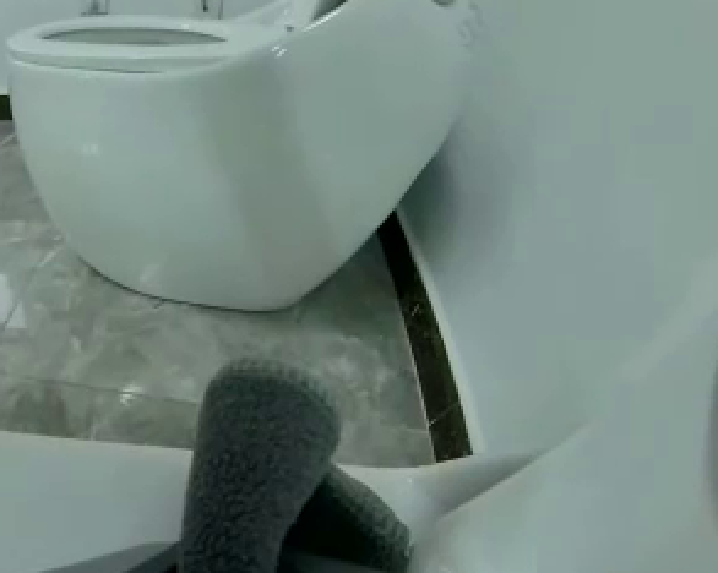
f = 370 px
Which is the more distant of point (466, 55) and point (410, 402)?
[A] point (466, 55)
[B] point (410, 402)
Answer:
B
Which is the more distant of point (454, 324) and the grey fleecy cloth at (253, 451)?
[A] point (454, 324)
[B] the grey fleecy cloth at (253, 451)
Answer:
A
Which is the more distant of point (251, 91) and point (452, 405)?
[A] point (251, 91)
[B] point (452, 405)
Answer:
B
